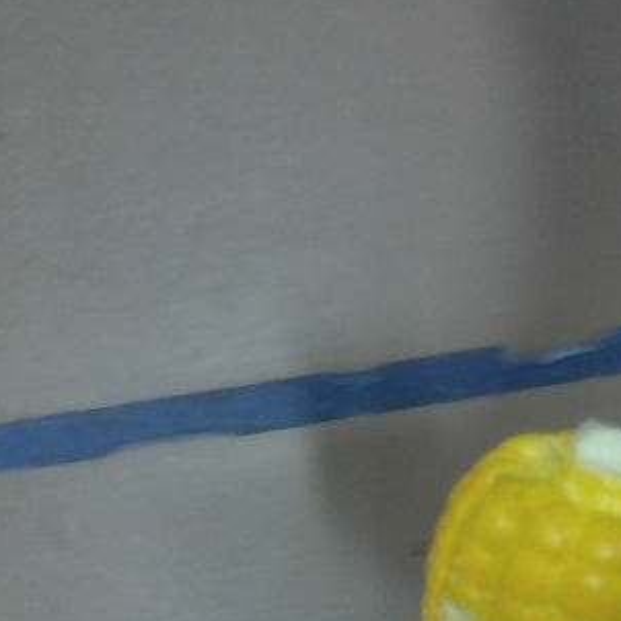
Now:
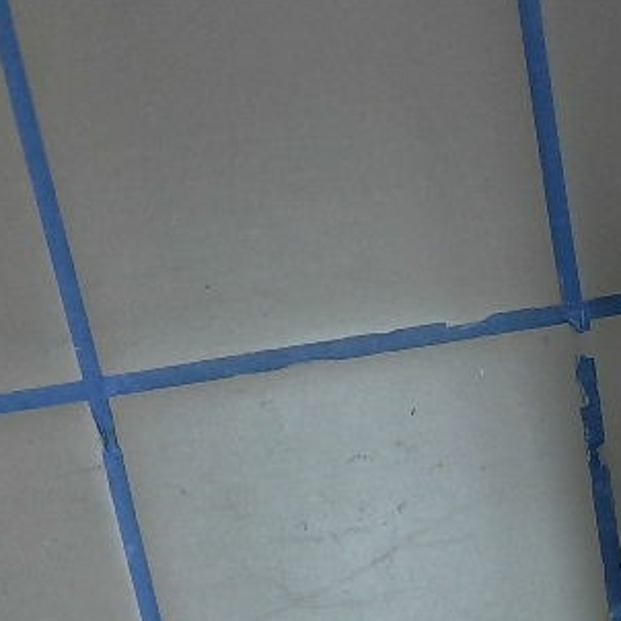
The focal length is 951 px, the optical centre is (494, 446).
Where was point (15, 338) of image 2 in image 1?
out of view
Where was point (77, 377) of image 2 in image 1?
out of view
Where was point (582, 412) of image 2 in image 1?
out of view
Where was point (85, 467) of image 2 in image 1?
out of view
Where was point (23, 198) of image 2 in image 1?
out of view
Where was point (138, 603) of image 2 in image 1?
out of view
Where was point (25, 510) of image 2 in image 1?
out of view
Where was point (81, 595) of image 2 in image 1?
out of view
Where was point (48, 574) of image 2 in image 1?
out of view
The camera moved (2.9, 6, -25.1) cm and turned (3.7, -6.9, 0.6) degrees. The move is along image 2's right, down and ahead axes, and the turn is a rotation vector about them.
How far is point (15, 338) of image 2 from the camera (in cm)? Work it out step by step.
In image 1: out of view, so can't triangulate
Depth by eye ≈ 46.7 cm
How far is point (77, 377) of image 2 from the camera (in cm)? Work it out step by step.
In image 1: out of view, so can't triangulate
Depth by eye ≈ 47.1 cm
